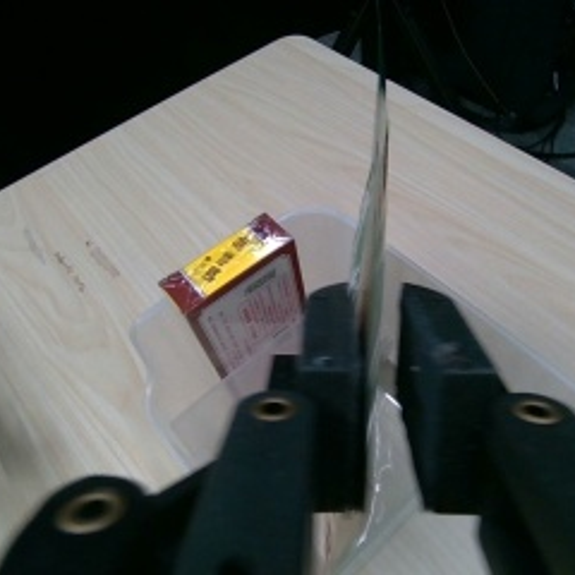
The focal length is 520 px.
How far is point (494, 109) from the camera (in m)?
1.378
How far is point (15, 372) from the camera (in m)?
0.353
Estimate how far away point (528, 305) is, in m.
0.348
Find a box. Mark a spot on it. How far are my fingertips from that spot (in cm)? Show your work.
Where the fingertips would meet: pixel (364, 317), depth ≈ 11.2 cm
Box: pixel (238, 298), depth ≈ 23.7 cm
Ahead = object depth − fingertip depth = 23.7 − 11.2 = 12.5 cm
Right of the fingertips ≈ -4.7 cm
Down from the fingertips ≈ -0.2 cm
Straight-line distance = √(ahead² + right² + down²) = √(12.5² + (-4.7)² + (-0.2)²) = 13.4 cm
